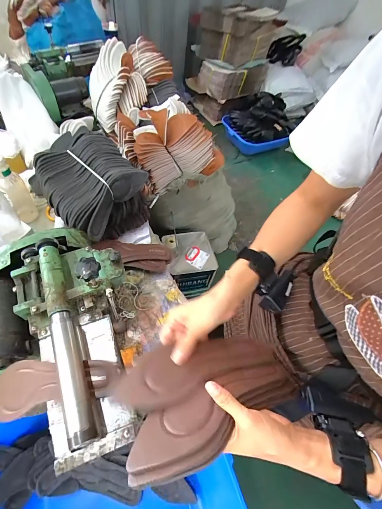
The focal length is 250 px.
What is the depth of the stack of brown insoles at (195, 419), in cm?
33.4
